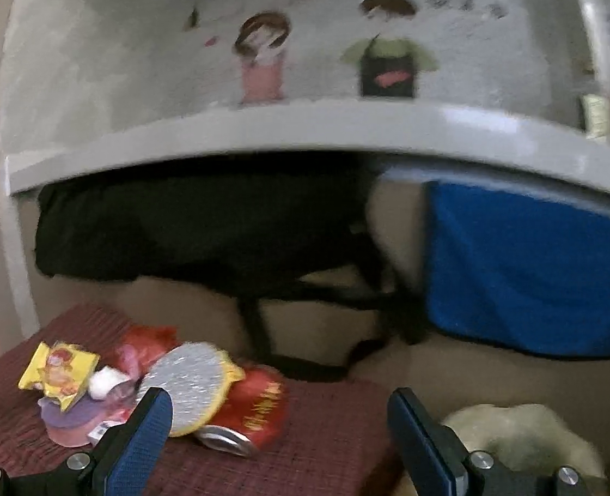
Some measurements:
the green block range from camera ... Not in view.
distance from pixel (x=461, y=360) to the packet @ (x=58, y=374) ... 46 cm.
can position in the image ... (x=251, y=412)
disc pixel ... (x=189, y=388)
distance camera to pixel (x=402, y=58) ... 80 cm.
